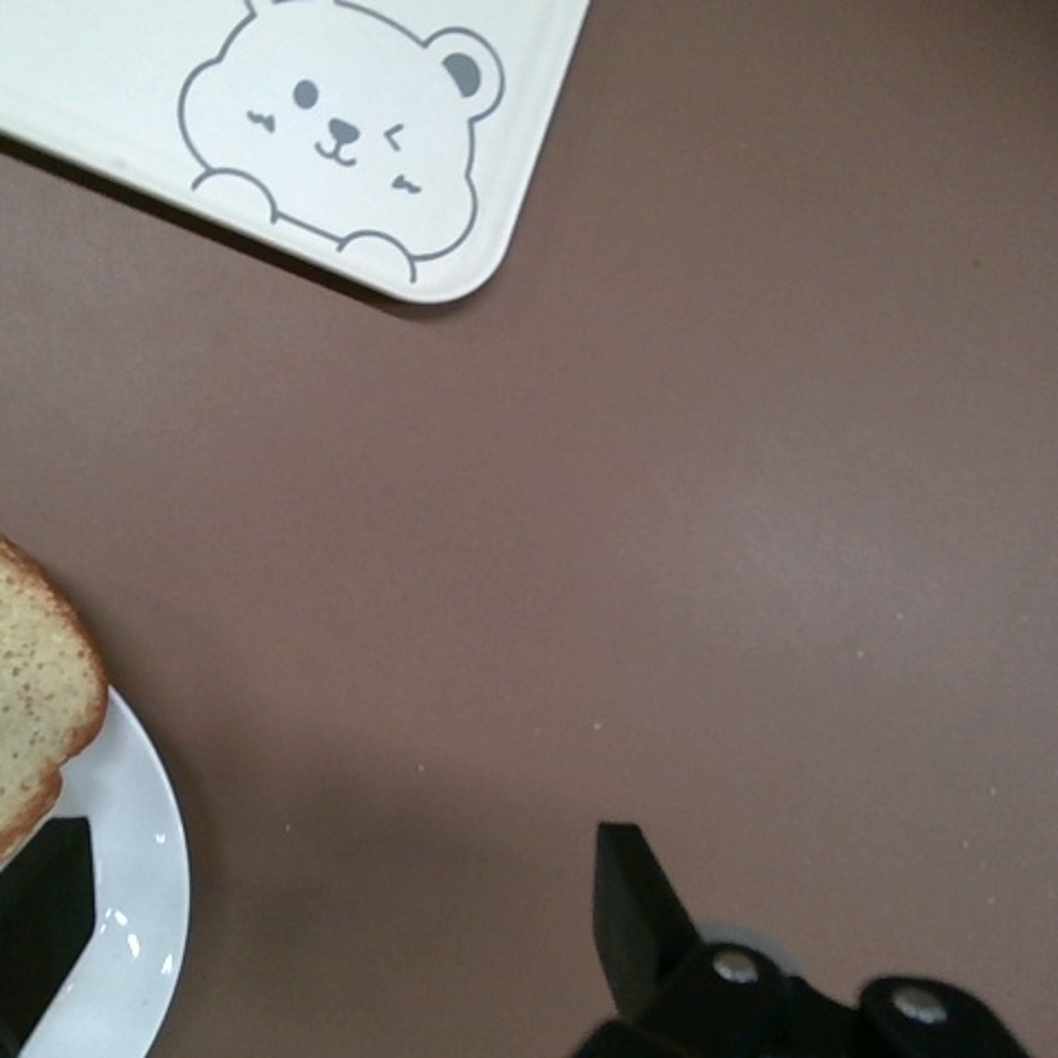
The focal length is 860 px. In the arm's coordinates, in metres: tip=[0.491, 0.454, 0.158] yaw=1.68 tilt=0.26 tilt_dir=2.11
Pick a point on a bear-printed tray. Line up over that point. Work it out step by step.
Bear-printed tray: at (355, 133)
Spot straight below the gripper: (275, 688)
Gap right in the picture ≈ 0.033 m
Gap up in the picture ≈ 0.209 m
Picture right, in the arm's axes = (cos(yaw), sin(yaw)) = (cos(1.68), sin(1.68)) = (-0.109, 0.994)
Picture up, in the arm's axes = (-sin(yaw), cos(yaw)) = (-0.994, -0.109)
Move = gap right * picture right + gap up * picture up = 0.033 * (-0.109, 0.994) + 0.209 * (-0.994, -0.109) = (-0.211, 0.010) m
Goal = tip + move = (0.491, 0.454) + (-0.211, 0.010) = (0.280, 0.464) m
Distance to move = sqrt((-0.211)^2 + 0.010^2) = 0.211 m
Lined up before the move (within 0.02 m)? 0.211 >= 0.02, so no
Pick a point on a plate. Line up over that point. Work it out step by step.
Plate: at (111, 1003)
Spot straight below the gripper: (275, 688)
Gap right in the picture ≈ -0.059 m
Gap up in the picture ≈ -0.099 m
Picture right, in the arm's axes = (cos(yaw), sin(yaw)) = (cos(1.68), sin(1.68)) = (-0.109, 0.994)
Picture up, in the arm's axes = (-sin(yaw), cos(yaw)) = (-0.994, -0.109)
Move = gap right * picture right + gap up * picture up = -0.059 * (-0.109, 0.994) + (-0.099) * (-0.994, -0.109) = (0.105, -0.048) m
Goal = tip + move = (0.491, 0.454) + (0.105, -0.048) = (0.596, 0.406) m
Distance to move = sqrt(0.105^2 + (-0.048)^2) = 0.115 m
Lined up before the move (within 0.02 m)? 0.115 >= 0.02, so no
